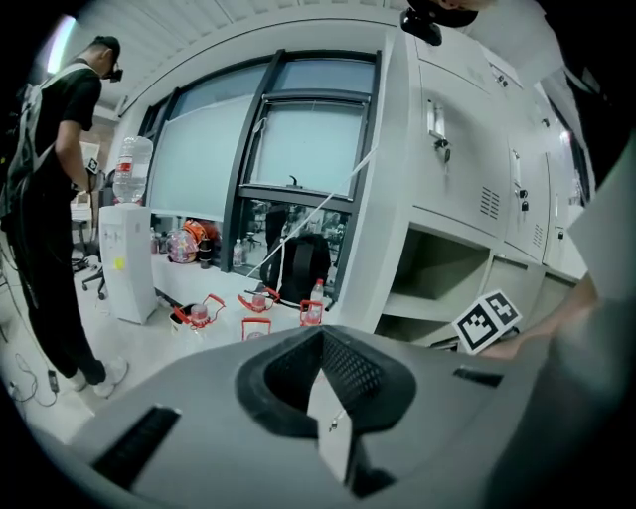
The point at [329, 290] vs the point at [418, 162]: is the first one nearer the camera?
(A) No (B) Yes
A
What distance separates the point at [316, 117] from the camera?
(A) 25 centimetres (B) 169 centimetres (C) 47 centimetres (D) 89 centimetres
D
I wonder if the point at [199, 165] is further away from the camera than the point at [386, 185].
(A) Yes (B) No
A
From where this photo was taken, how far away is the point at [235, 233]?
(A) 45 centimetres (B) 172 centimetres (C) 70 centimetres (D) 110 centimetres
D
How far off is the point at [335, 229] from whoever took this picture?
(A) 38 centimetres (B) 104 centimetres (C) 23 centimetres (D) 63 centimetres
B
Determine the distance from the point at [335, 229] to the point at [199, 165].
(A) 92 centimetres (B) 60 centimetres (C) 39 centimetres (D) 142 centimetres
D
